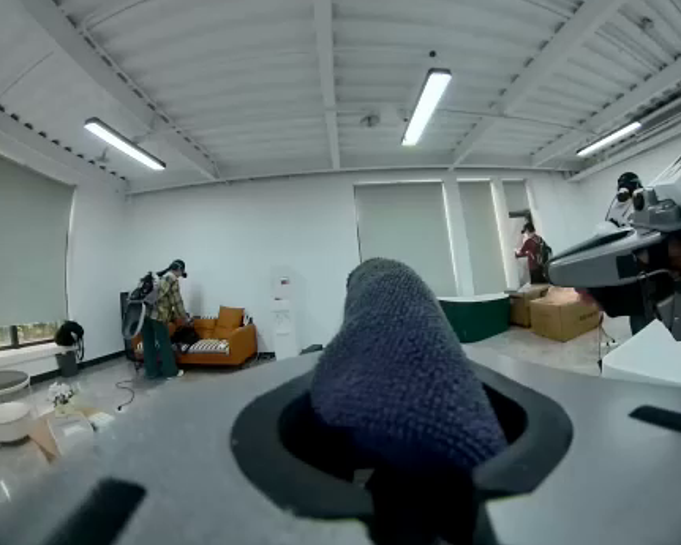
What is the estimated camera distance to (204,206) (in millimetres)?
3555

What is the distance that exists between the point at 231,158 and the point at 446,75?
9.970 ft

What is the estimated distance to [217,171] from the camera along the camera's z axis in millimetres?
3290

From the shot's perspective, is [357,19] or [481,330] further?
[481,330]

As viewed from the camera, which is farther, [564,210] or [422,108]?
[564,210]

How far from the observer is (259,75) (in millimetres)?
1636

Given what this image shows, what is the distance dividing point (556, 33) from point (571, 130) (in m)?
2.15

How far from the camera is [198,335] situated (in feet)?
10.50

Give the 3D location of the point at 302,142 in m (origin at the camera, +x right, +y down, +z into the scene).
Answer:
(-0.555, -1.669, 2.880)

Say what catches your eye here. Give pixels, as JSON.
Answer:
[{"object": "cloth", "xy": [406, 373]}]

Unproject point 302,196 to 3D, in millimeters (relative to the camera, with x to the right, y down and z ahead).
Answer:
(-597, -1124, 3520)

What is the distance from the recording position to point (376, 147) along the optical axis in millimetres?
3041

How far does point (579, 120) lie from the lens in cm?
184.2

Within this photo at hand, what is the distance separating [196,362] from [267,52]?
340.7cm

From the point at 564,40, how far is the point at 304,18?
2.04m

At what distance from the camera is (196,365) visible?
3163mm

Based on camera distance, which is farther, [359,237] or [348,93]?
[359,237]

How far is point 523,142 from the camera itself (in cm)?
266.9
